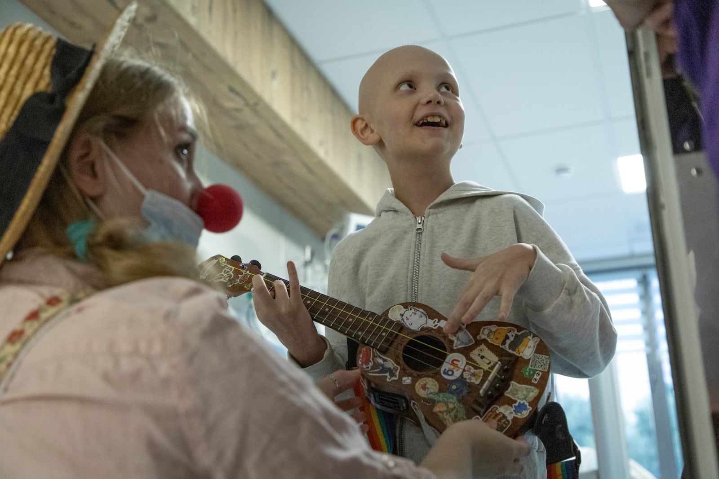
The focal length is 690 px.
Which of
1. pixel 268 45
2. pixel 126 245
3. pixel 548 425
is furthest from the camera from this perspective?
pixel 268 45

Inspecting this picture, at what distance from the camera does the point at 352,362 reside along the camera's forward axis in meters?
1.16

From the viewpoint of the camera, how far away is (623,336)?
5117 mm

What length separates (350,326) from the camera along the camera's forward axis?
1.13 meters

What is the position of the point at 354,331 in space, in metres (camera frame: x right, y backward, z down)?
(-0.01, -1.12, 0.15)

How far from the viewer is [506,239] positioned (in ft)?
3.77

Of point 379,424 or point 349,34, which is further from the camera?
point 349,34

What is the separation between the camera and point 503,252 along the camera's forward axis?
0.99 meters

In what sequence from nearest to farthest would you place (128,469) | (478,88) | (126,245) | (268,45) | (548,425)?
1. (128,469)
2. (126,245)
3. (548,425)
4. (268,45)
5. (478,88)

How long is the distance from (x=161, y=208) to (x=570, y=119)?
10.3ft

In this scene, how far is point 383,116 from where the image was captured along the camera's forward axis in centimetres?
138

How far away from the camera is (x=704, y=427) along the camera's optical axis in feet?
2.25

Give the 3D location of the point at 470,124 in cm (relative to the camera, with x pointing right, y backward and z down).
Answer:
(58, -358, -60)

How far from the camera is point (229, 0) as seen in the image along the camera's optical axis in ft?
8.07

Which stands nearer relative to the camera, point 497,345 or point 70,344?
point 70,344

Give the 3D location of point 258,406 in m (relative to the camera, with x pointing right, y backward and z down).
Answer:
(-0.08, -0.54, 0.13)

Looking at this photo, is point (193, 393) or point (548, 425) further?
point (548, 425)

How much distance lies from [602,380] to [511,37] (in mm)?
2722

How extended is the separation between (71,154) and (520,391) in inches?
26.3

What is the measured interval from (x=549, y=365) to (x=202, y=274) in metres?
0.51

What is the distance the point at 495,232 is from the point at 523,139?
269cm

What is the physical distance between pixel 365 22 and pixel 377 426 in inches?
85.0

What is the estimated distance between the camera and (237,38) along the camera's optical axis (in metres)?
2.44
